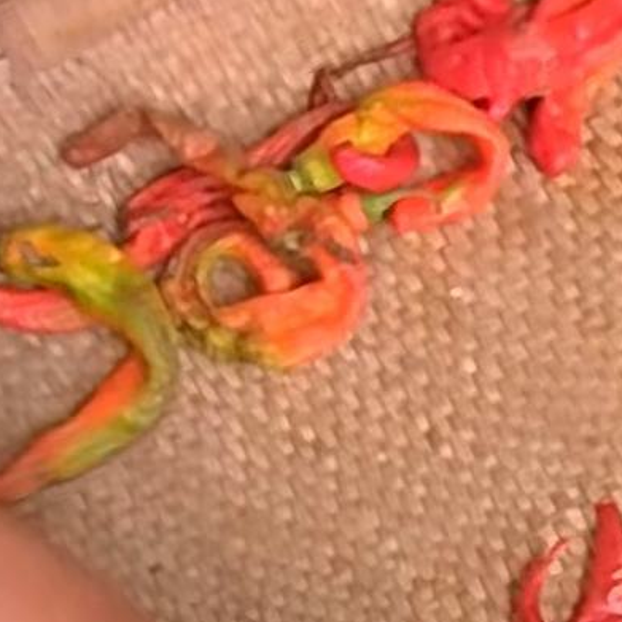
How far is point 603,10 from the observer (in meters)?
0.54

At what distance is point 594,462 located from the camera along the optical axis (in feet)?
1.54

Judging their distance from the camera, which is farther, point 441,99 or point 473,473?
point 441,99

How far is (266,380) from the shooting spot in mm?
508

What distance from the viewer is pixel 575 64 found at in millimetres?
532

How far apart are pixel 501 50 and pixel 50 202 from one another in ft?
0.66

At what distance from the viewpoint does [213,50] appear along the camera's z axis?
1.780 ft

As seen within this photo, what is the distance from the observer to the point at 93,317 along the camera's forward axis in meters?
0.50

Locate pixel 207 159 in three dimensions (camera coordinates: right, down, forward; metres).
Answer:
(-0.042, -0.061, 0.508)

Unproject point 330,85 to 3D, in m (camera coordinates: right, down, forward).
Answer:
(0.009, -0.099, 0.547)

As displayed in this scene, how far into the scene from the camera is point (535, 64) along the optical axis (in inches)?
20.29

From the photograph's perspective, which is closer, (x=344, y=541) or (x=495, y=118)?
(x=344, y=541)

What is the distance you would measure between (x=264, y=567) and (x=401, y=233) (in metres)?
0.16

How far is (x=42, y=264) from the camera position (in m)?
0.49

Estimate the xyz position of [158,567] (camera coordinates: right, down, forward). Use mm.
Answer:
(-60, 100, 471)

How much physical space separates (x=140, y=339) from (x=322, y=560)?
117 millimetres

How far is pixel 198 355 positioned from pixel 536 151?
6.82 inches

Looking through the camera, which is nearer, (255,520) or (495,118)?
(255,520)

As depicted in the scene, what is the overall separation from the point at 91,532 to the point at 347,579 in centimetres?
10.4

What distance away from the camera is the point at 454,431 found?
1.597 ft

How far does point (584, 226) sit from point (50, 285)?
0.23 m
